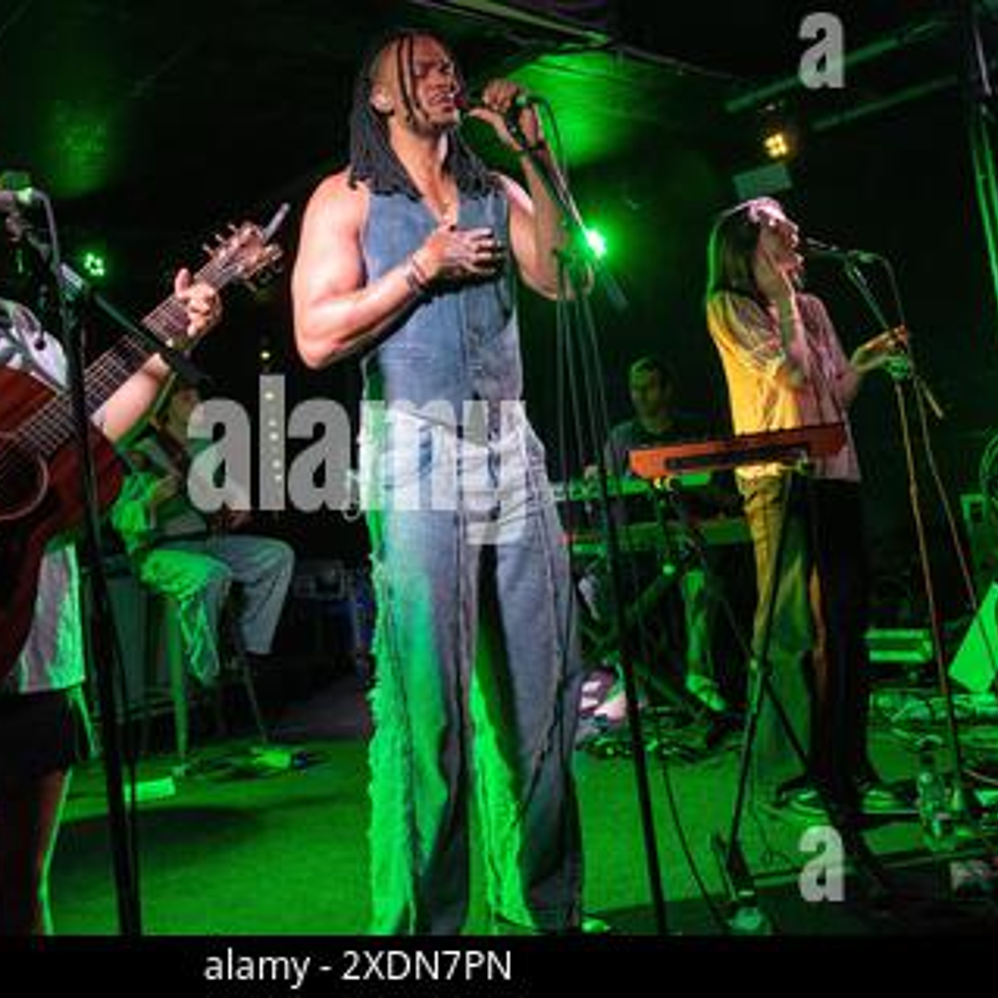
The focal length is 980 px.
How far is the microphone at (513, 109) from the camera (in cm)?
226.5
